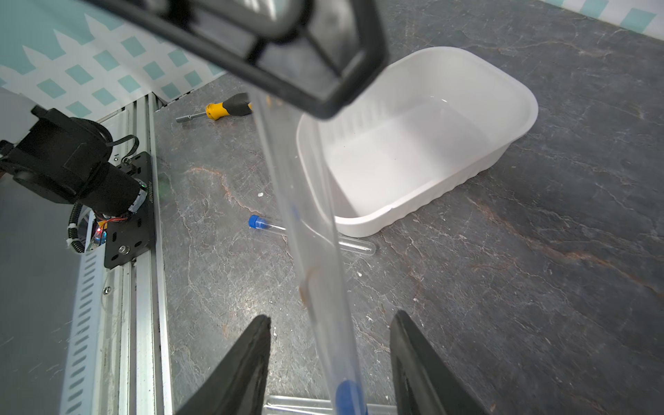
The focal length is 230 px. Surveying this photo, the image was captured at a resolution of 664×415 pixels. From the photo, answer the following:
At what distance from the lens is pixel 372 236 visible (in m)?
0.267

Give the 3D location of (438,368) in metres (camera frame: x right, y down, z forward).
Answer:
(0.030, 0.042, 0.062)

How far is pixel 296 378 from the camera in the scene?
0.717 ft

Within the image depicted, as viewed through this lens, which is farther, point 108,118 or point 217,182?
point 108,118

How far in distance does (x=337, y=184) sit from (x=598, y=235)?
0.263m

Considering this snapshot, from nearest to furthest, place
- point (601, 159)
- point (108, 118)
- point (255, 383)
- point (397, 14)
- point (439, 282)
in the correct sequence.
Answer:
point (255, 383) < point (439, 282) < point (601, 159) < point (397, 14) < point (108, 118)

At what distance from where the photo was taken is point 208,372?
0.238m

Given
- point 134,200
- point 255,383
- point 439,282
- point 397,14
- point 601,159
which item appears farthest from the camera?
point 397,14

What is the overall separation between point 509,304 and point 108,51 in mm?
762

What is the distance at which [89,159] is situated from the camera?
28.2 cm

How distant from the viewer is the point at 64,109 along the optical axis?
504mm

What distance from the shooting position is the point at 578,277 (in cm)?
20.7

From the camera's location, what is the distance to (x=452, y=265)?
0.770 feet

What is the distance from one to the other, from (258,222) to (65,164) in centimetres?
22.0

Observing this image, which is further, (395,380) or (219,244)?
(219,244)

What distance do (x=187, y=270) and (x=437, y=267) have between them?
0.984 ft

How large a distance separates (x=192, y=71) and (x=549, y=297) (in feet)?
2.404

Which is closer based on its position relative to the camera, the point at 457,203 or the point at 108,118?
the point at 457,203

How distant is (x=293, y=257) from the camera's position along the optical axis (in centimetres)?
27.6

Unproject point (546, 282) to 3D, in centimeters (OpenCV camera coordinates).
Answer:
(20.0, 6.9, 21.1)

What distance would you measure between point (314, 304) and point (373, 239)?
0.301 ft

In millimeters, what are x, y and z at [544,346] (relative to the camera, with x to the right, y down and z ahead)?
(179, 112, 191)

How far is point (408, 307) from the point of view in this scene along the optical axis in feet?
0.741
